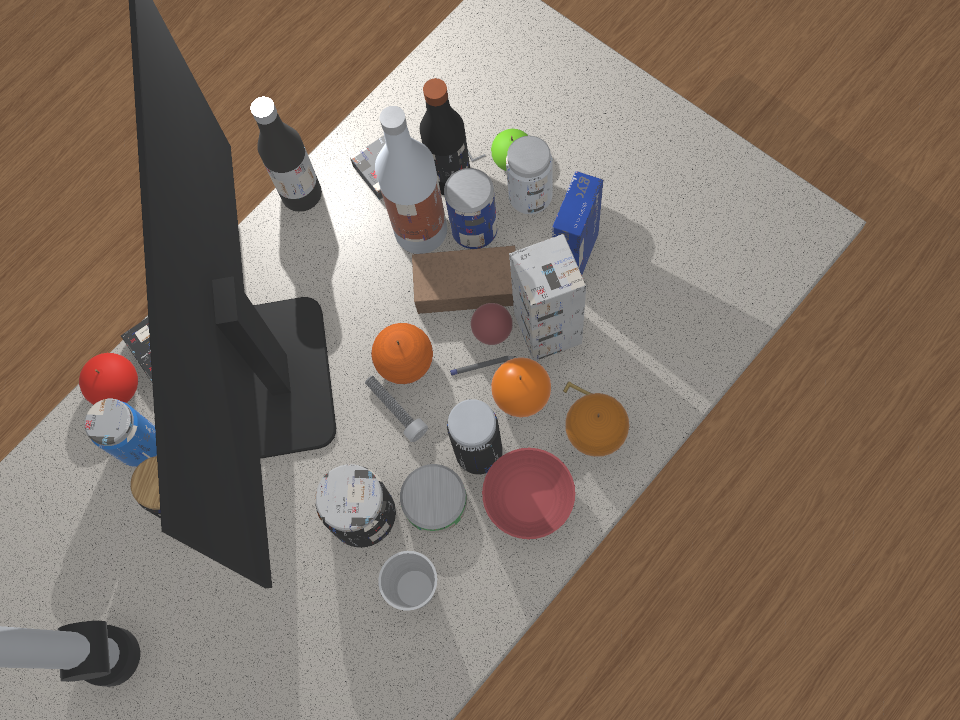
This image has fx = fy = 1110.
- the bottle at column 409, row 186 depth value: 1.4 meters
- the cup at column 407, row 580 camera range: 1.4 meters
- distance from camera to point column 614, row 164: 1.6 meters
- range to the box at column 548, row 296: 1.3 meters
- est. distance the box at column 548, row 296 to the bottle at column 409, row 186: 0.2 meters
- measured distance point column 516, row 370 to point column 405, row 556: 0.3 meters
